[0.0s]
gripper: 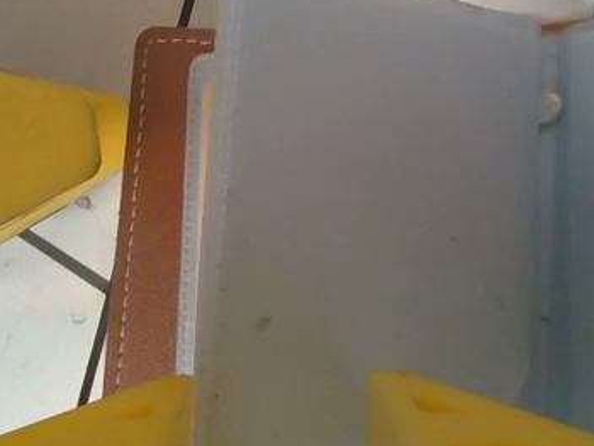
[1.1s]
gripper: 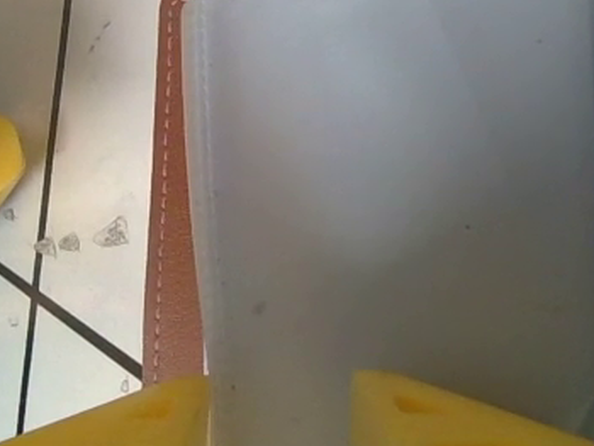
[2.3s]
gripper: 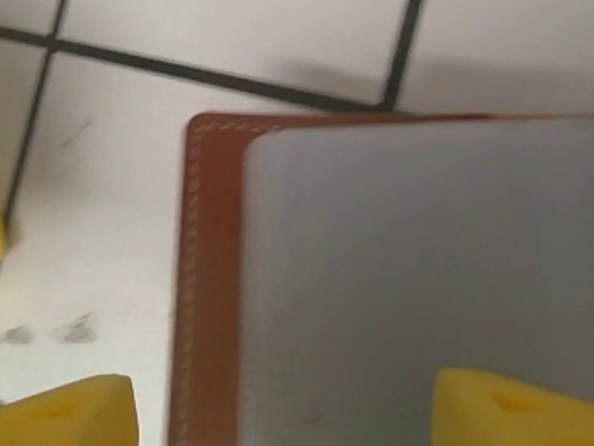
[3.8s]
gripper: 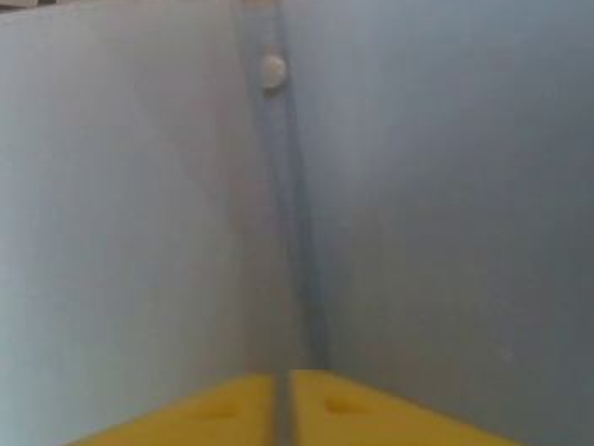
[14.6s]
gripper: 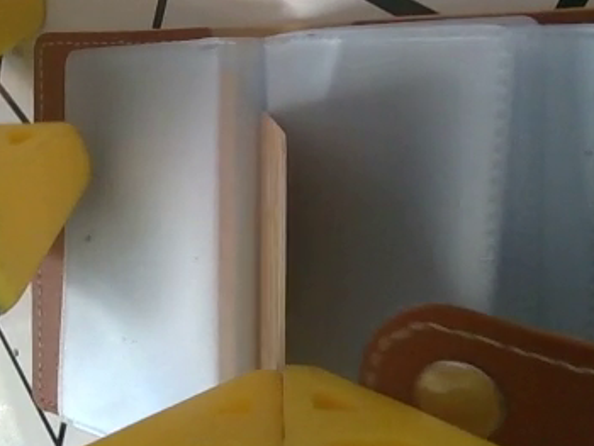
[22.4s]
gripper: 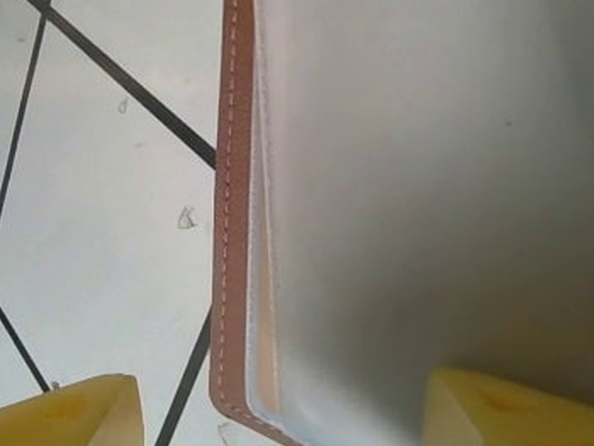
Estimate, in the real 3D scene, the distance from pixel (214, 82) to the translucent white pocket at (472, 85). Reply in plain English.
The distance separating pixel (214, 82) and the translucent white pocket at (472, 85) is roughly 6.8 centimetres.
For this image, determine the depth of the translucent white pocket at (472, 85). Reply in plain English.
Seen from the camera, the translucent white pocket at (472, 85) lies at a depth of 8.5 centimetres.
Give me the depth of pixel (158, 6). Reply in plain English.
The range from the camera to pixel (158, 6) is 14.9 centimetres.
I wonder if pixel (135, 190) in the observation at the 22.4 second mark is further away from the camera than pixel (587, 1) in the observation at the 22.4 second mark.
yes
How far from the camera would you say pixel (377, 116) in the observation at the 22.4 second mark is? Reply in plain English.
From the lens, pixel (377, 116) in the observation at the 22.4 second mark is about 9.4 centimetres away.
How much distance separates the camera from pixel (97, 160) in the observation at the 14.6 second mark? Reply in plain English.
Pixel (97, 160) in the observation at the 14.6 second mark sits 15.6 centimetres from the camera.
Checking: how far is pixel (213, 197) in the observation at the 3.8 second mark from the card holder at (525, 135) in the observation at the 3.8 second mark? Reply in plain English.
Measured point to point, pixel (213, 197) in the observation at the 3.8 second mark and the card holder at (525, 135) in the observation at the 3.8 second mark are 4.6 centimetres apart.
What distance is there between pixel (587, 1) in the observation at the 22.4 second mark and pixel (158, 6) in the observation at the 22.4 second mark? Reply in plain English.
The segment joining pixel (587, 1) in the observation at the 22.4 second mark and pixel (158, 6) in the observation at the 22.4 second mark has a length of 10.1 centimetres.
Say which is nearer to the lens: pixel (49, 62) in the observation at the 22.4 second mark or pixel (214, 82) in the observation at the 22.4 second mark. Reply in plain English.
In the comparison between pixel (49, 62) in the observation at the 22.4 second mark and pixel (214, 82) in the observation at the 22.4 second mark, the closer to the camera is pixel (214, 82) in the observation at the 22.4 second mark.
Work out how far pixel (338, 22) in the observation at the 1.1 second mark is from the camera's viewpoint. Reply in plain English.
The distance between the lens and pixel (338, 22) in the observation at the 1.1 second mark is 10.1 centimetres.
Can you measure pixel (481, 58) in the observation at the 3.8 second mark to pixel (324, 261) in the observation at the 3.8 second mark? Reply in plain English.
Straight-line distance, pixel (481, 58) in the observation at the 3.8 second mark to pixel (324, 261) in the observation at the 3.8 second mark: 3.8 centimetres.
